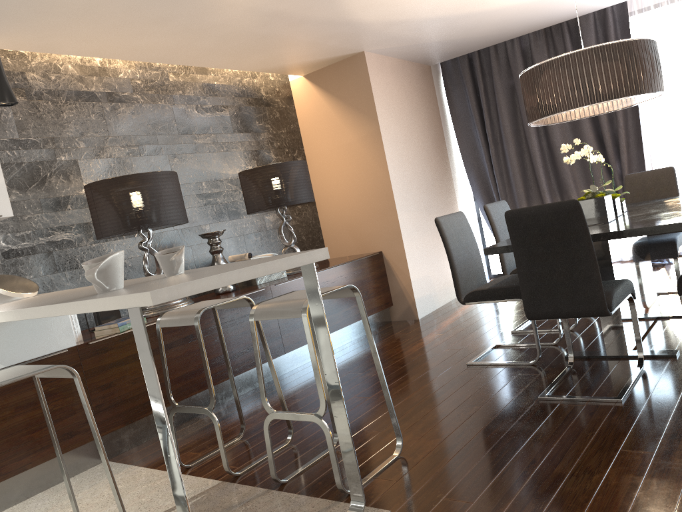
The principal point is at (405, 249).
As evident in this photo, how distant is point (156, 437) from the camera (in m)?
3.57

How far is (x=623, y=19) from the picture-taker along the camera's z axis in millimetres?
5682

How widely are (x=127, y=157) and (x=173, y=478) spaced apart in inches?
129

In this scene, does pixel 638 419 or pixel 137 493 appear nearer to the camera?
pixel 638 419

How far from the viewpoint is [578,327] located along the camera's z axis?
13.5 ft

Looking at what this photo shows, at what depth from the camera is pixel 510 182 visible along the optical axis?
253 inches

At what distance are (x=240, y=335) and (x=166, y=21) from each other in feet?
6.93

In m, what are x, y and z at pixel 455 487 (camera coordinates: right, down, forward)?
(0.19, 0.90, 2.23)

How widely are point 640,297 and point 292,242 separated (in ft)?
9.47

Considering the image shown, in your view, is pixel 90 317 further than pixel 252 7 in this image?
Yes

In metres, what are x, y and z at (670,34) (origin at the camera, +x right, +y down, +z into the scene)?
(2.57, -2.09, 5.67)

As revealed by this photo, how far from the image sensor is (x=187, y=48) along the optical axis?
425 centimetres

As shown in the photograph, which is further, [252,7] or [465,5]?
[465,5]

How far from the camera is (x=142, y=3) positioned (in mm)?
3339

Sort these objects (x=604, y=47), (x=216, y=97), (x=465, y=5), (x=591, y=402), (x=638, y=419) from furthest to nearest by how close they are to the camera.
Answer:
1. (x=216, y=97)
2. (x=465, y=5)
3. (x=604, y=47)
4. (x=591, y=402)
5. (x=638, y=419)

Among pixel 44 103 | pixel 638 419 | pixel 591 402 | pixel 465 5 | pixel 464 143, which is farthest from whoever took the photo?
pixel 464 143

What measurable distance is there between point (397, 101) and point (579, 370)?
3.39 metres

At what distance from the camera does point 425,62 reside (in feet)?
20.4

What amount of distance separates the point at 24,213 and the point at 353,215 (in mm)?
2745

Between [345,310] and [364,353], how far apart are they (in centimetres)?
58

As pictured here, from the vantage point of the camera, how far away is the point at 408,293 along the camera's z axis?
5.50m

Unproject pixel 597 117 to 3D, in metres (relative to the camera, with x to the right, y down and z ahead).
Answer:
(1.99, -1.37, 6.06)

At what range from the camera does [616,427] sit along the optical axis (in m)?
2.46
